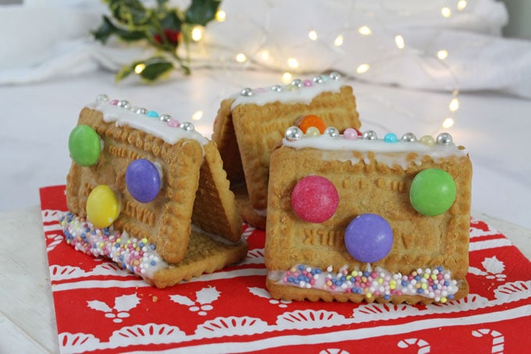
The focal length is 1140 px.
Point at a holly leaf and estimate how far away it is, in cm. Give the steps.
Position in the image: (116, 31)
Edge pixels: (92, 32), (144, 36)
Size in pixels = √((144 - 92)² + (36 - 32)²) = 52 px
True size ≈ 3.3 cm
Distance = focal length × true size / size in pixels = 1140 × 3.3 / 52 = 72.3 cm
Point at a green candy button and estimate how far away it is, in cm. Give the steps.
Position in the image: (432, 191)
Edge pixels: (420, 212), (444, 171)
Size in pixels = √((444 - 420)² + (212 - 171)²) = 48 px
True size ≈ 1.5 cm
Distance = focal length × true size / size in pixels = 1140 × 1.5 / 48 = 35.6 cm
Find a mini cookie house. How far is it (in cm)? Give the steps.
Position in the image: (368, 217)
Edge pixels: (268, 216), (469, 220)
Size in pixels = √((469 - 268)² + (220 - 216)²) = 201 px
True size ≈ 6.4 cm
Distance = focal length × true size / size in pixels = 1140 × 6.4 / 201 = 36.3 cm
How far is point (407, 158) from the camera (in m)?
0.358
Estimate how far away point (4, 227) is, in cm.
42.1
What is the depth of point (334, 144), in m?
0.363
